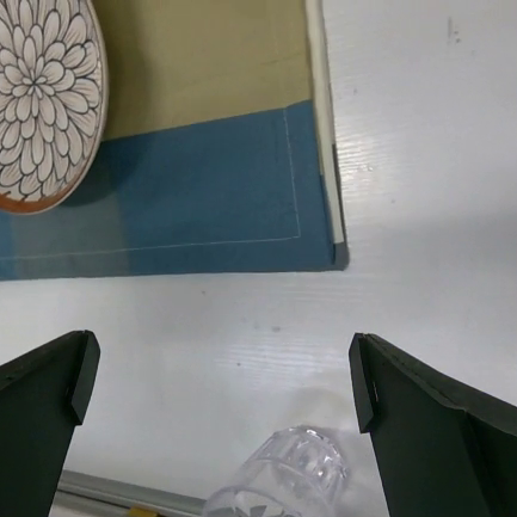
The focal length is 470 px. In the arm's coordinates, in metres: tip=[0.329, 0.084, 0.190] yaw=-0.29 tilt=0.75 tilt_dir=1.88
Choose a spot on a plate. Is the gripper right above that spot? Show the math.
Plate: at (14, 97)
Spot straight below the gripper: (364, 247)
Gap right in the picture ≈ -0.297 m
Gap up in the picture ≈ 0.104 m
Picture right, in the arm's axes = (cos(yaw), sin(yaw)) = (cos(-0.29), sin(-0.29)) = (0.958, -0.286)
Picture up, in the arm's axes = (-sin(yaw), cos(yaw)) = (0.286, 0.958)
Move = gap right × picture right + gap up × picture up = -0.297 × (0.958, -0.286) + 0.104 × (0.286, 0.958) = (-0.255, 0.185) m
New position = tip + move = (0.329, 0.084) + (-0.255, 0.185) = (0.074, 0.269) m
Distance to move = √((-0.255)² + 0.185²) = 0.315 m
Lined up (within 0.02 m)? 0.315 ≥ 0.02, so no
